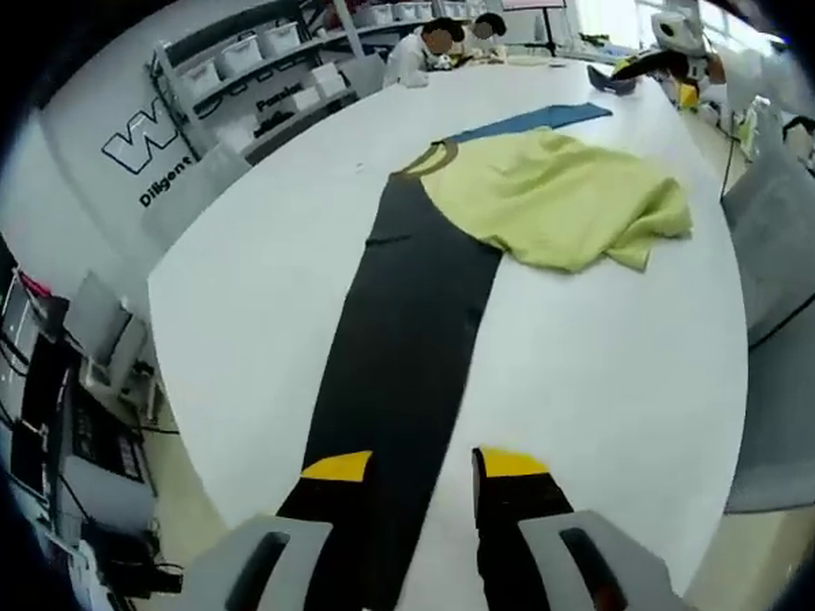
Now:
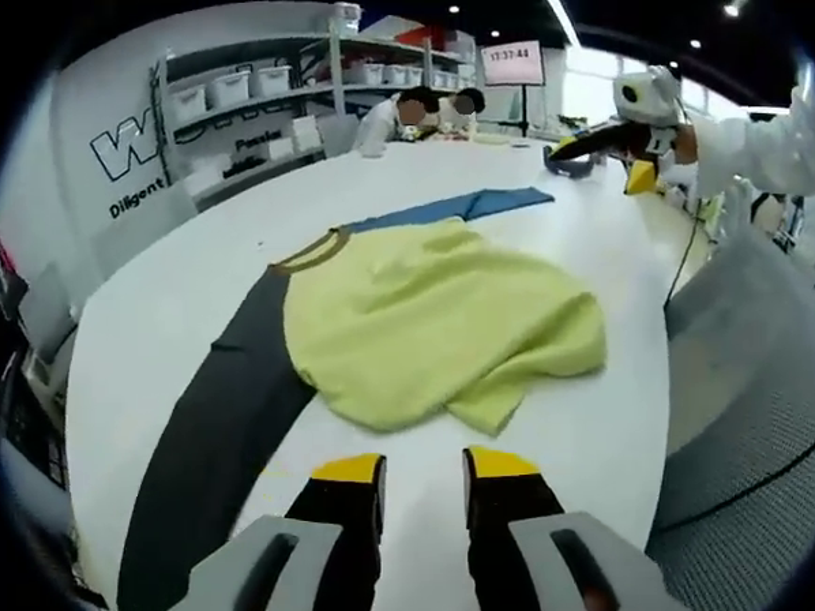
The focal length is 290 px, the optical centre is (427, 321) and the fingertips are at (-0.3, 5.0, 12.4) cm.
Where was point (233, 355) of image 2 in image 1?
[396, 244]
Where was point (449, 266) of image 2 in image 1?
[565, 159]
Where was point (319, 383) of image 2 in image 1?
[509, 243]
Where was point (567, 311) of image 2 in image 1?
[662, 189]
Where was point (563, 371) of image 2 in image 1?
[668, 231]
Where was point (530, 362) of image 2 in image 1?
[649, 222]
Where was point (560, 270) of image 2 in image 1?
[645, 161]
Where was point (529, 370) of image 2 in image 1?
[648, 229]
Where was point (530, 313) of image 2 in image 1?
[640, 189]
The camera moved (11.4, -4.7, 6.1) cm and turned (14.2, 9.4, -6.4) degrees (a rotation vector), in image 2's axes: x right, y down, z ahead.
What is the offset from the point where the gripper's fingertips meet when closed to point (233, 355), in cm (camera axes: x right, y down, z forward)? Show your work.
In image 1: (396, 244)
Lens distortion: too large to triangulate
Depth: about 23.5 cm
Right of the camera: about -18.9 cm
Down from the camera: about 3.3 cm
Offset = (right, down, depth) - fingertips = (-18.9, 3.3, 23.5) - (-0.3, 5.0, 12.4) = (-18.6, -1.7, 11.1) cm
Between the fingers? no
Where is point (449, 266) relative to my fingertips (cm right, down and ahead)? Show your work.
In image 1: (565, 159)
Lens distortion: too large to triangulate
Depth: about 27.7 cm
Right of the camera = (x - centre x) * depth / focal length = (449 - 427) * 27.7 / 290 = 2.1 cm
Down from the camera = (y - centre y) * depth / focal length = (266 - 321) * 27.7 / 290 = -5.3 cm
Offset = (right, down, depth) - fingertips = (2.1, -5.3, 27.7) - (-0.3, 5.0, 12.4) = (2.4, -10.3, 15.3) cm
Between the fingers? no
